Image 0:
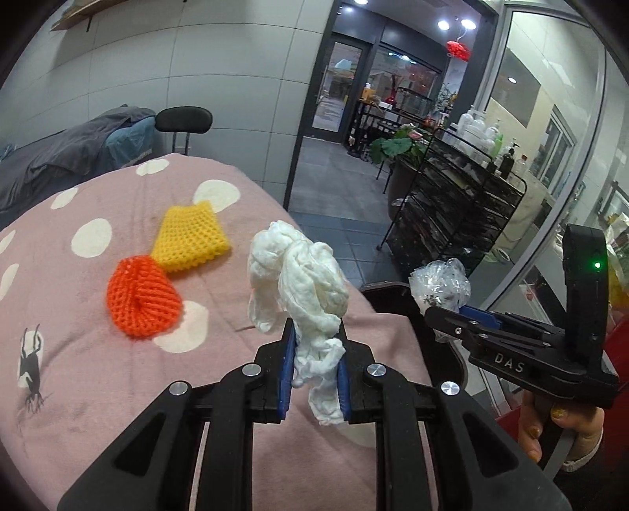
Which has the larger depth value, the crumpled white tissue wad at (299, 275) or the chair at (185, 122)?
The chair.
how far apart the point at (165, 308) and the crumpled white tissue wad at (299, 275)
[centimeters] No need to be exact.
17 centimeters.
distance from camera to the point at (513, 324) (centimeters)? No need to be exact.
16 centimeters.
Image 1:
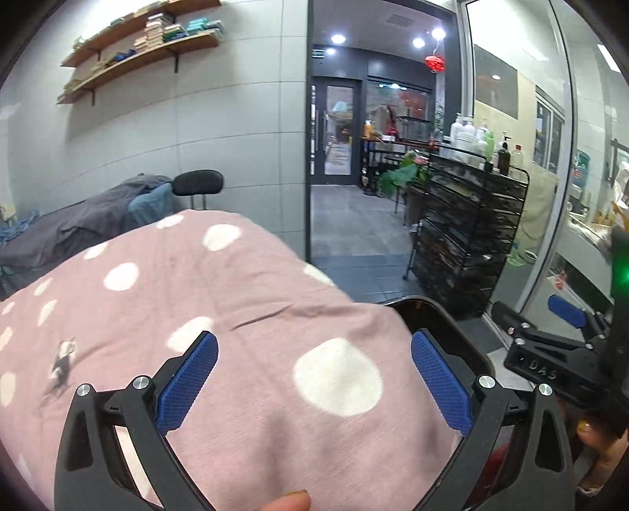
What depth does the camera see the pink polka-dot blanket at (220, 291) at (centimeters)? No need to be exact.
30 centimeters.
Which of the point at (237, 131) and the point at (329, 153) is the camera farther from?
The point at (329, 153).
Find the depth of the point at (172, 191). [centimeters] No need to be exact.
108 centimeters.
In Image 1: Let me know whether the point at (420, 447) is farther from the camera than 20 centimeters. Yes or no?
No.
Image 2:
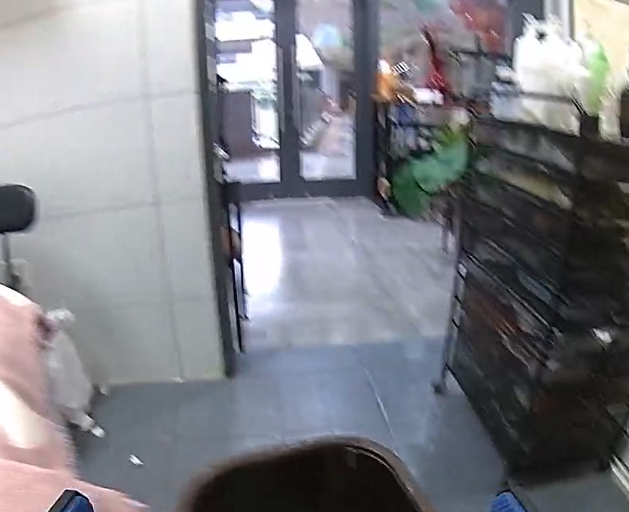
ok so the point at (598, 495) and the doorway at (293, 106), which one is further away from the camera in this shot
The doorway at (293, 106).
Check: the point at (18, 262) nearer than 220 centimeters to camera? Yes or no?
Yes.
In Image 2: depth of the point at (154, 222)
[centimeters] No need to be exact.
133 centimeters.
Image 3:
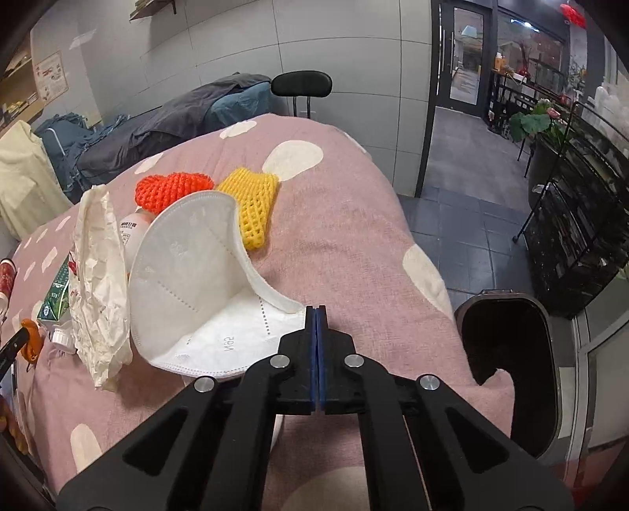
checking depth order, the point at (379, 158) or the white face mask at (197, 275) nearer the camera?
The white face mask at (197, 275).
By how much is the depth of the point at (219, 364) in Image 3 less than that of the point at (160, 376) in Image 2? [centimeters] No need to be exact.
137 centimeters.
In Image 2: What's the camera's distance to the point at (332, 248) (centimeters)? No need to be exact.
319 centimeters.
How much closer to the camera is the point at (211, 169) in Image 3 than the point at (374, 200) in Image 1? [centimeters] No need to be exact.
331 centimeters.
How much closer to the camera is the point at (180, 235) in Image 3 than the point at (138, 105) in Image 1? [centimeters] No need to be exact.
77 centimeters.
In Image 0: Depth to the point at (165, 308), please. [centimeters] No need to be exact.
20 centimeters.
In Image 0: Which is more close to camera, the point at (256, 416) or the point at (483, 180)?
The point at (256, 416).
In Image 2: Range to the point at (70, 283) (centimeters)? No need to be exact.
134 centimeters.
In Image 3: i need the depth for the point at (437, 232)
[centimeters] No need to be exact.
112 centimeters.
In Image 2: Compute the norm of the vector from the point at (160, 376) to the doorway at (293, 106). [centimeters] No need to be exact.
330 centimeters.
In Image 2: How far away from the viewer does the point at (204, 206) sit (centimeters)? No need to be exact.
133 centimeters.
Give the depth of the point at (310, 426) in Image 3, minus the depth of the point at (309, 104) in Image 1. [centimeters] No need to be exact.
-99 centimeters.
